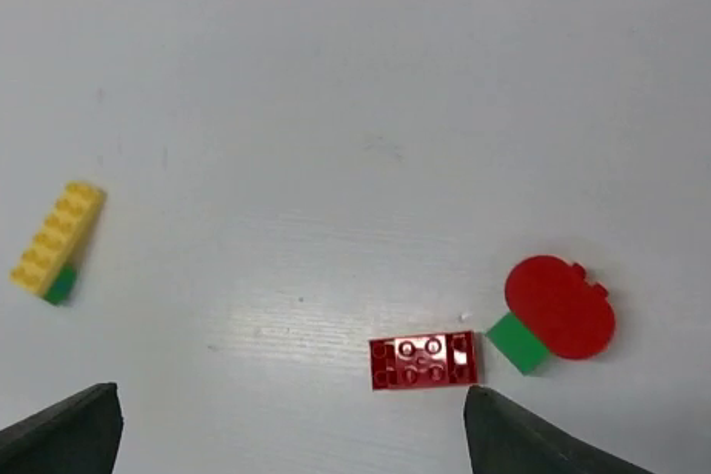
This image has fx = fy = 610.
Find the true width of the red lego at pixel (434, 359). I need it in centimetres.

3.0 centimetres.

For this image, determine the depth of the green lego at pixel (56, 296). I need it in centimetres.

47.5 centimetres.

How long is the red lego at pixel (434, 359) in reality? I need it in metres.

0.062 metres.

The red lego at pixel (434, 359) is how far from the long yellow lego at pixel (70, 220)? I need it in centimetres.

30.0 centimetres.

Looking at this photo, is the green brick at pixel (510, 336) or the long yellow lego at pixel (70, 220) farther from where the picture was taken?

The long yellow lego.

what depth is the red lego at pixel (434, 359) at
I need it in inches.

14.0 inches.

